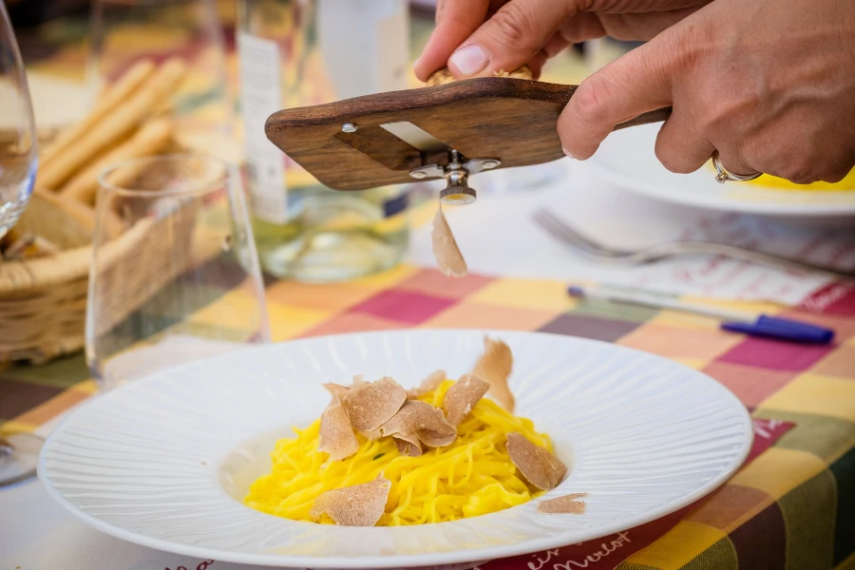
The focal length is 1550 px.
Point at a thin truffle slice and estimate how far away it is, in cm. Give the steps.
Pixel: (353, 503)
Edges: (309, 514), (388, 496)
Size in the image = sqrt((388 - 309)**2 + (514 - 496)**2) = 81 px
Physical size ~ 3.1 cm
Depth = focal length * physical size / size in the image = 1550 * 3.1 / 81 = 59.3 cm
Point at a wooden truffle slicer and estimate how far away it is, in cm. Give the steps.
Pixel: (427, 134)
Edges: (276, 145), (670, 111)
Size in the image = sqrt((670 - 276)**2 + (145 - 111)**2) = 395 px
Physical size ~ 15.6 cm
Depth = focal length * physical size / size in the image = 1550 * 15.6 / 395 = 61.2 cm
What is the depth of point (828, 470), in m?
0.664
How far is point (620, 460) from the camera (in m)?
0.606
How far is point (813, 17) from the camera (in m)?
0.605
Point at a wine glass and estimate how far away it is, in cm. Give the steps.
Pixel: (171, 268)
Edges: (152, 372), (190, 154)
Size in the image = sqrt((190 - 152)**2 + (372 - 154)**2) = 221 px
Physical size ~ 10.4 cm
Depth = focal length * physical size / size in the image = 1550 * 10.4 / 221 = 72.9 cm
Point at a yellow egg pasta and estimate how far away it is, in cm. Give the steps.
Pixel: (409, 477)
Edges: (250, 488), (549, 448)
Size in the image = sqrt((549 - 250)**2 + (488 - 448)**2) = 302 px
Physical size ~ 12.1 cm
Depth = focal length * physical size / size in the image = 1550 * 12.1 / 302 = 62.1 cm
